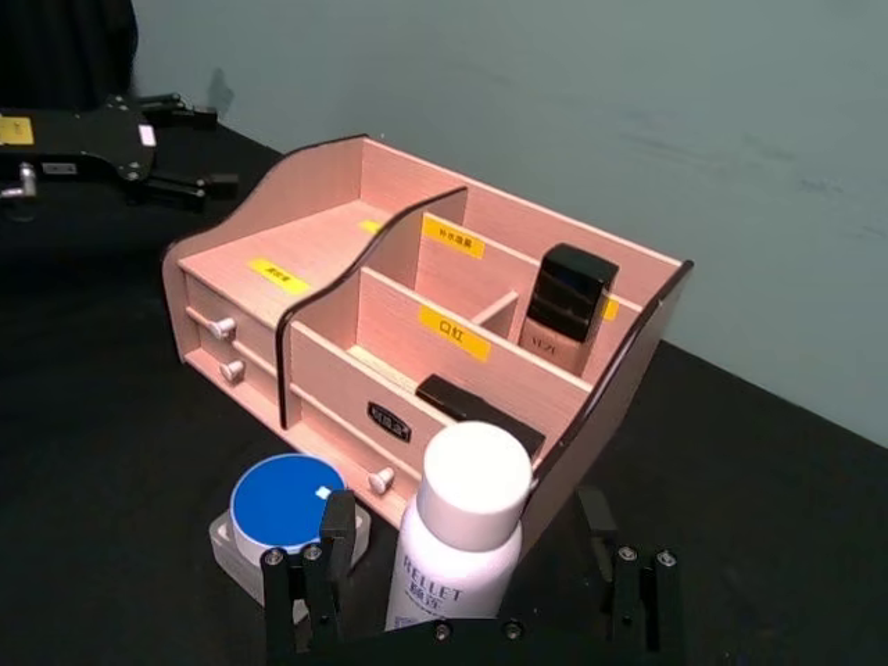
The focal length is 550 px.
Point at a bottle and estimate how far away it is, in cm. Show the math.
Pixel: (458, 554)
Edges: (402, 520), (520, 539)
Span in pixels = √((520 − 402)² + (539 − 520)²) = 120 px
Physical span ≈ 4.1 cm
Distance = focal length × physical span / span in pixels = 550 × 4.1 / 120 = 18.8 cm
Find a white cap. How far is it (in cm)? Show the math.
Pixel: (476, 465)
Edges: (463, 548), (485, 424)
Span in pixels = √((485 − 463)² + (548 − 424)²) = 126 px
Physical span ≈ 4.1 cm
Distance = focal length × physical span / span in pixels = 550 × 4.1 / 126 = 17.9 cm
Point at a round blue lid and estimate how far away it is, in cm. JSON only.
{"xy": [279, 498], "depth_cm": 25.7}
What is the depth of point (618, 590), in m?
0.127
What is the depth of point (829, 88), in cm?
37.6
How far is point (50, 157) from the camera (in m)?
0.351
